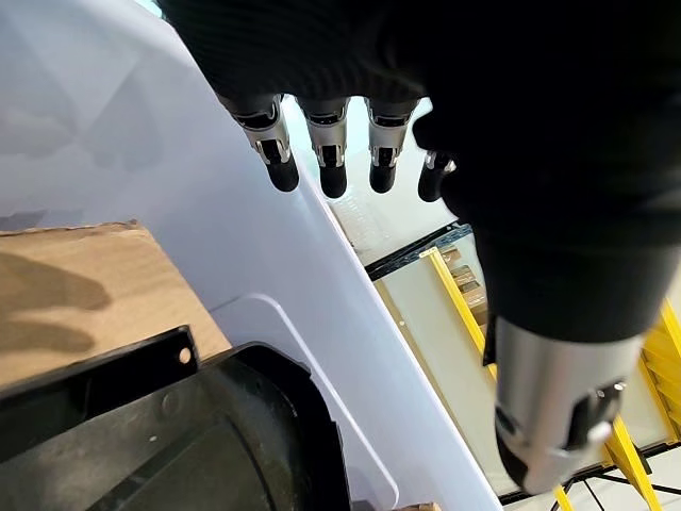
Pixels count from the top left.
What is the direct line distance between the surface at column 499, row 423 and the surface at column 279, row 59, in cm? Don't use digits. Nine centimetres.
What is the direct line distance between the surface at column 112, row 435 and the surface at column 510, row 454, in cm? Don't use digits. Thirteen centimetres.
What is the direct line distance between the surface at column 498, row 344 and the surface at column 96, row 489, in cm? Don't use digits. Fourteen centimetres.
